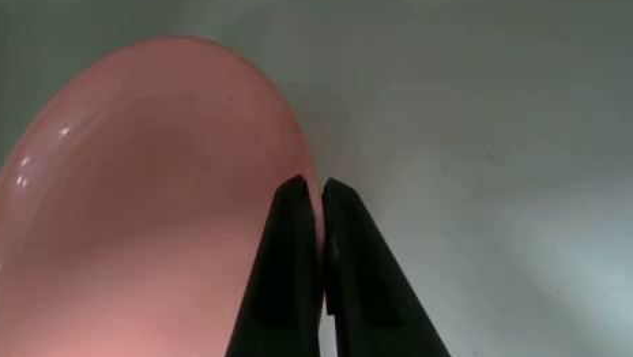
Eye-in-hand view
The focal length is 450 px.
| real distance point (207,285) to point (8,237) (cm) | 9.5 |
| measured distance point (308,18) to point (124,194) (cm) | 15.7 |
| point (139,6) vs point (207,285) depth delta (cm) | 20.7 |
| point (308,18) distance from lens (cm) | 26.6 |
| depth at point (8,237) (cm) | 17.4 |
